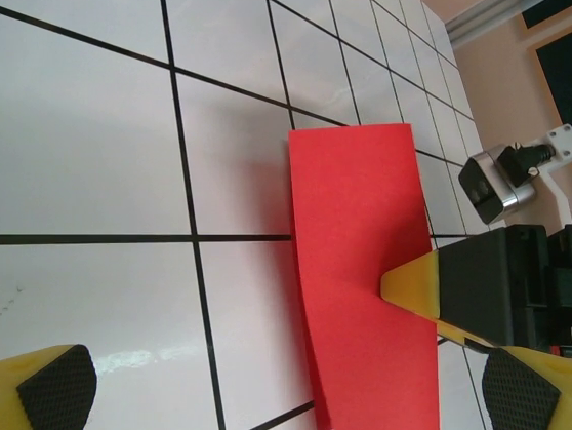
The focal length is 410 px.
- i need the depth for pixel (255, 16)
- 30.5 cm
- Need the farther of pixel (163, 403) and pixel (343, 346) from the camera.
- Pixel (343, 346)
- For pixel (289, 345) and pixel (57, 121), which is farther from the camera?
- Pixel (289, 345)
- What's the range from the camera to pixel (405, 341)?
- 23.4 cm
